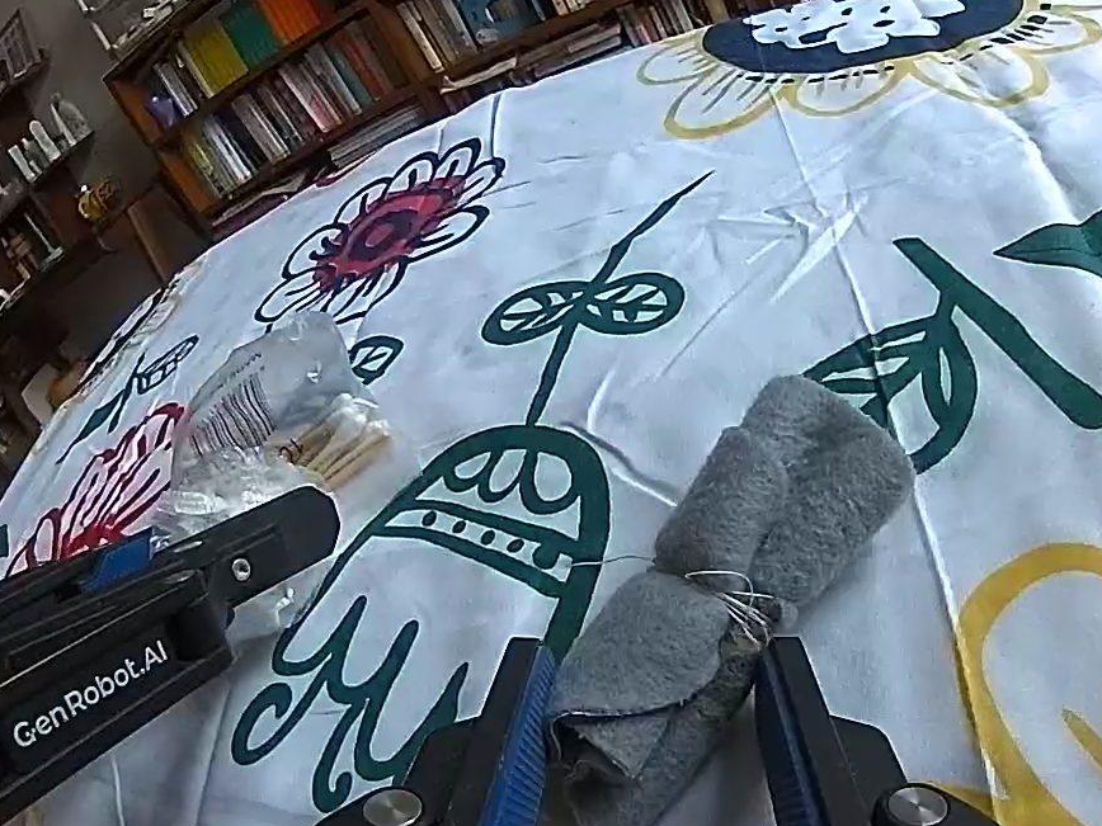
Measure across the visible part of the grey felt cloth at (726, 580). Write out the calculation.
Actual size ≈ 8.1 cm
Edges: (565, 792), (856, 409)
Size in the image = √((856 − 565)² + (792 − 409)²) = 481 px
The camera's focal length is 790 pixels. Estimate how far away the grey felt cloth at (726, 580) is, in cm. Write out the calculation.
Depth = focal length × actual size ÷ size in the image = 790 × 8.1 ÷ 481 = 13.3 cm
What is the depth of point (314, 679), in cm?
17.5
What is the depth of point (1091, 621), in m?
0.114
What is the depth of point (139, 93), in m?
1.601
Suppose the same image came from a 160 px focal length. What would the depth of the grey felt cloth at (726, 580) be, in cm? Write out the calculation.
Depth = focal length × actual size ÷ size in the image = 160 × 8.1 ÷ 481 = 2.7 cm
